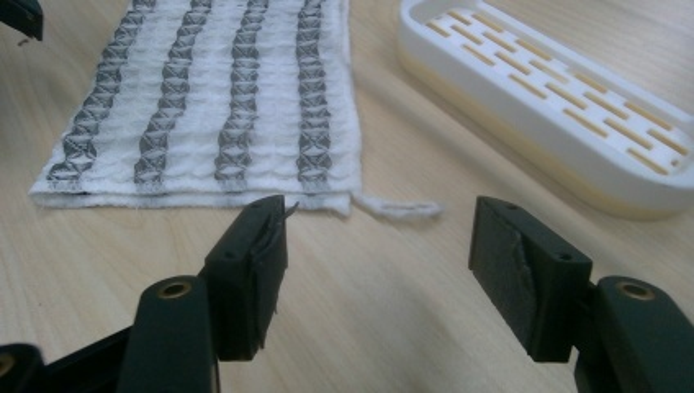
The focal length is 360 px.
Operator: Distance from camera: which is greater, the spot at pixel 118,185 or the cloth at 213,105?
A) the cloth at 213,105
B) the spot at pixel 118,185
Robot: A) the cloth at 213,105
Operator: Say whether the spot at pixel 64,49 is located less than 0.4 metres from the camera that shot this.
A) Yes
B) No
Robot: A) Yes
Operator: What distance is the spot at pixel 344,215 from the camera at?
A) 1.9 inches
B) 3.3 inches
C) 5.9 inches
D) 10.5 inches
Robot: C) 5.9 inches
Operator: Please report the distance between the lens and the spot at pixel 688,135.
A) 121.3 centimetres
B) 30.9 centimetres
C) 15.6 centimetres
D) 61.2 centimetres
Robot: C) 15.6 centimetres
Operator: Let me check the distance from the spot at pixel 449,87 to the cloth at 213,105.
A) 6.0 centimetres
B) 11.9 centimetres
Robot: B) 11.9 centimetres
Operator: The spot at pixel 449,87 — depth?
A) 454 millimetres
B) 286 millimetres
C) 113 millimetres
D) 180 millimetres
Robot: D) 180 millimetres
